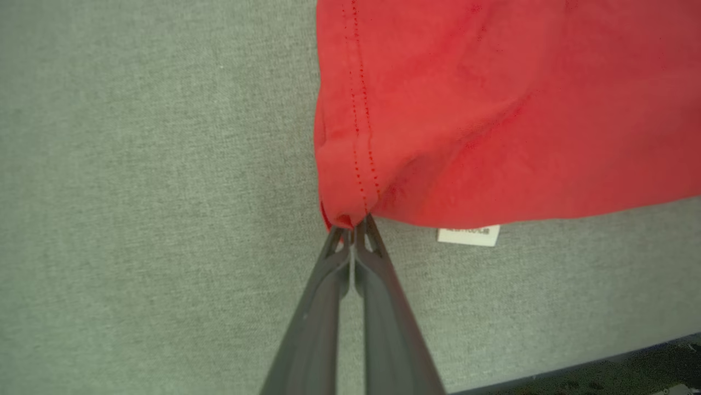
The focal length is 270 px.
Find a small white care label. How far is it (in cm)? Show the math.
Pixel: (469, 235)
Edges: (436, 235), (498, 235)
Apparent span = 498 - 436 = 62 px
Real span ≈ 2.6 cm
Distance = focal length × real span / apparent span = 270 × 2.6 / 62 = 11.3 cm
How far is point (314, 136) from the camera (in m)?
0.111
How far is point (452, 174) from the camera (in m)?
0.108
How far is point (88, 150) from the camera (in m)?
0.116
